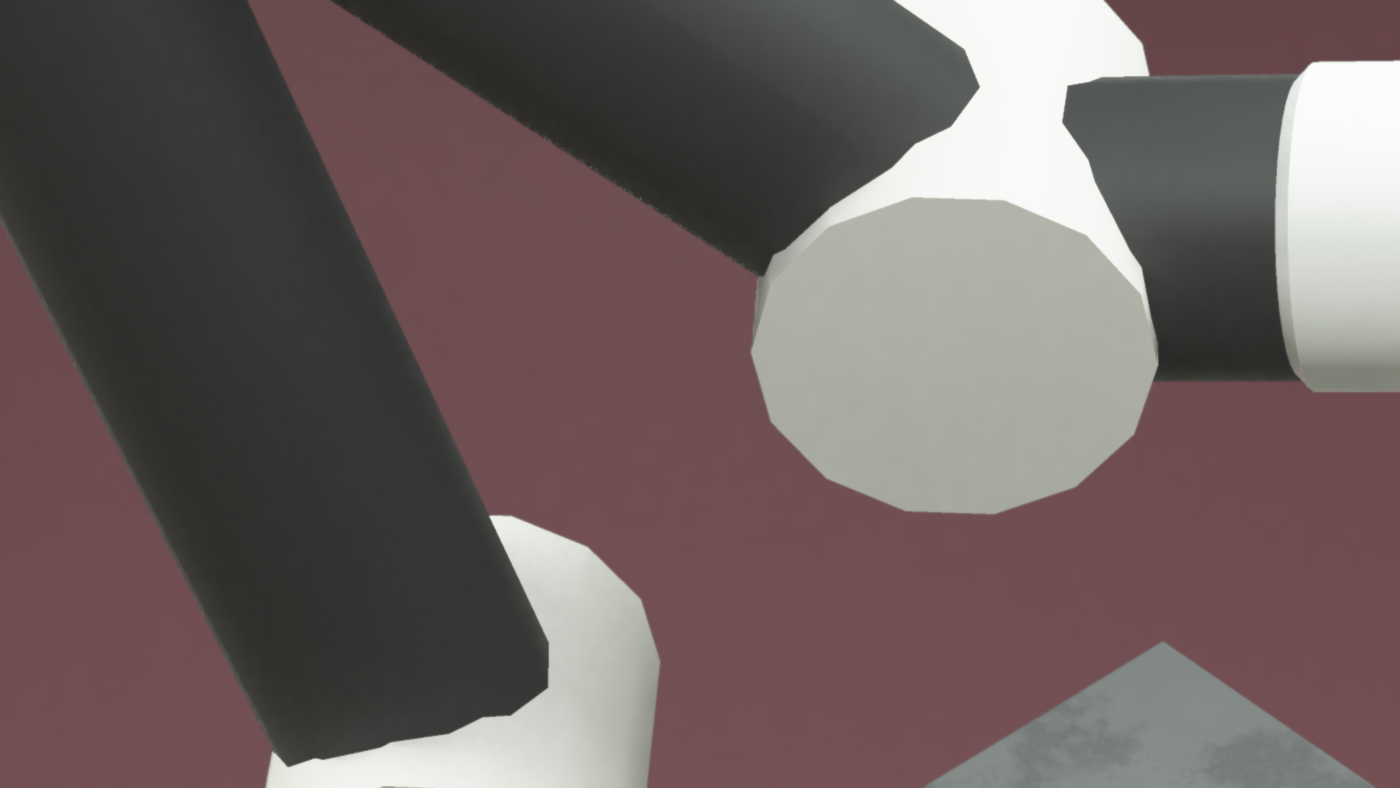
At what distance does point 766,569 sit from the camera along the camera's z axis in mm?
2647

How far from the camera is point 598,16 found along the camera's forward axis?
1.05 m

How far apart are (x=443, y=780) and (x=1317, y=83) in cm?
22.3

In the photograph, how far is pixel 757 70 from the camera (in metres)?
1.07

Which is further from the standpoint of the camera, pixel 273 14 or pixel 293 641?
pixel 273 14

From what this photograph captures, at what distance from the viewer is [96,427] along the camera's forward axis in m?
2.73

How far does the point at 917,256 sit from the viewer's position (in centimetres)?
108.5

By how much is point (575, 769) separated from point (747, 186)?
13.4 centimetres

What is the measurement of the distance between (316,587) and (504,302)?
1.71 m

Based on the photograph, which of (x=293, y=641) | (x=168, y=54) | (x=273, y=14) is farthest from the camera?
(x=273, y=14)

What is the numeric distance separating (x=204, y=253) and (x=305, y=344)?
0.104ft

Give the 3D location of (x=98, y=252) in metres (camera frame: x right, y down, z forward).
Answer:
(-0.114, -0.027, 1.056)

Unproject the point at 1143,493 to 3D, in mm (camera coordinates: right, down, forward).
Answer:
(214, 48, 2693)

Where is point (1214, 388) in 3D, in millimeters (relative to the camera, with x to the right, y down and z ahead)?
(255, -3, 2758)

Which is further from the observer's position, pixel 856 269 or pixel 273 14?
pixel 273 14

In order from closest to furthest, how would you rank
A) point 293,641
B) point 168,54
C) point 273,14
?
point 168,54, point 293,641, point 273,14

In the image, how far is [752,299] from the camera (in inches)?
110.82

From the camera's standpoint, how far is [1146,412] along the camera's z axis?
274.3 centimetres

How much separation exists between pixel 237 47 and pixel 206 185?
2.7 centimetres

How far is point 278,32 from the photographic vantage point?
300.2 centimetres

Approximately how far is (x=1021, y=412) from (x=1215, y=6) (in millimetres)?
1941

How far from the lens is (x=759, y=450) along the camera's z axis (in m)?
2.72

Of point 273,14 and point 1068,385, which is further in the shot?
point 273,14
